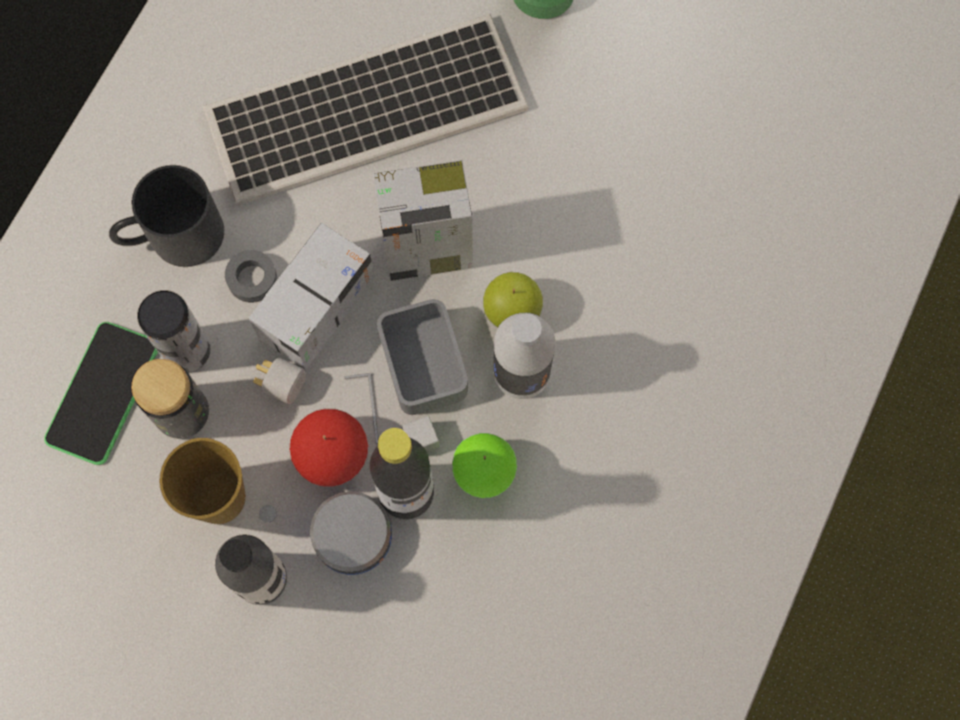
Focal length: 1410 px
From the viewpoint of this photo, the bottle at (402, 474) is 1.4 m away.
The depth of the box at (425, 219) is 1.4 m.
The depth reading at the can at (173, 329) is 1.4 m.
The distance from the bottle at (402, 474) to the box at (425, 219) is 0.3 m.
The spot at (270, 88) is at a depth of 1.6 m.
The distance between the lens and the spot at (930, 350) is 2.4 m.
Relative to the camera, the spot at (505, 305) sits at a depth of 1.5 m.
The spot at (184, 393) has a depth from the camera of 1.4 m.
